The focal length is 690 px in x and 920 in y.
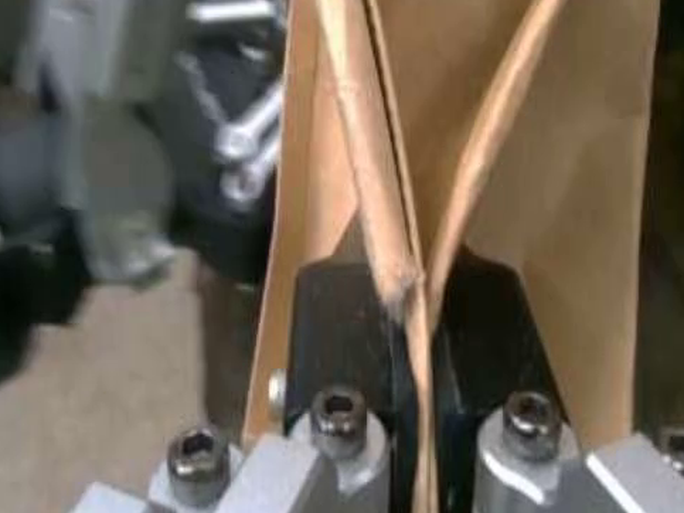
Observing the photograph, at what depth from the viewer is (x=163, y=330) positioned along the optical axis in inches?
26.74

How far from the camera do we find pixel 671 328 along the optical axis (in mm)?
532

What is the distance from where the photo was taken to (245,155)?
1.005 ft

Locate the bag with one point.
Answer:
(489,19)

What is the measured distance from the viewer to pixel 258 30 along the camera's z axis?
0.329 m

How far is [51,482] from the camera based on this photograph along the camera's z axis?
66.9 cm
